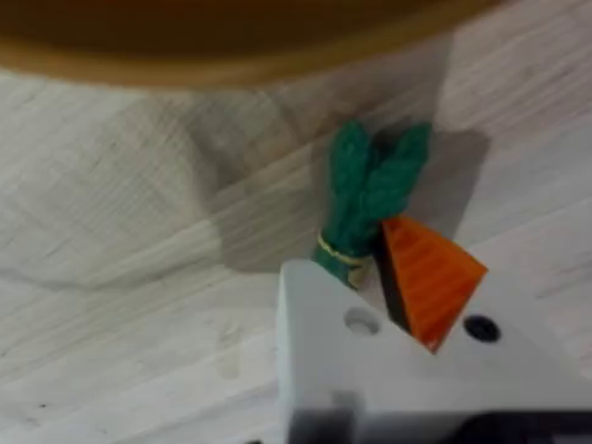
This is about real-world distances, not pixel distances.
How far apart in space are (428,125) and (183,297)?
128 mm

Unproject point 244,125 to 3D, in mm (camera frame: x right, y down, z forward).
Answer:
(-19, -35, 163)

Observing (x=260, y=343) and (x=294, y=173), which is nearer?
(x=294, y=173)

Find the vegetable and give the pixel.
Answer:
(370, 191)

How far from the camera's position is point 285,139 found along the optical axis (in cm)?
16.9

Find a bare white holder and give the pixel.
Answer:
[344,333]

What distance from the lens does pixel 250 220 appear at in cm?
18.6

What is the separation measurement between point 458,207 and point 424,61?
67 mm

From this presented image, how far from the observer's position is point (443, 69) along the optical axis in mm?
163

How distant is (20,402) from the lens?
22.7 centimetres

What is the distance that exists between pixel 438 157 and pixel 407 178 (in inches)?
0.64

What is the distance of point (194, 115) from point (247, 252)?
2.56 inches

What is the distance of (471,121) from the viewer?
176 mm

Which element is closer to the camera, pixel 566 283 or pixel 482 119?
pixel 482 119

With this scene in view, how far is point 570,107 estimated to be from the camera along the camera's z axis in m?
0.180

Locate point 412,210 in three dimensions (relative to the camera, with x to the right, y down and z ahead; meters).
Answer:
(0.049, -0.005, 0.195)

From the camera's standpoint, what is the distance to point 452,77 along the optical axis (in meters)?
0.165

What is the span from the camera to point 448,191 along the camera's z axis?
0.633 feet
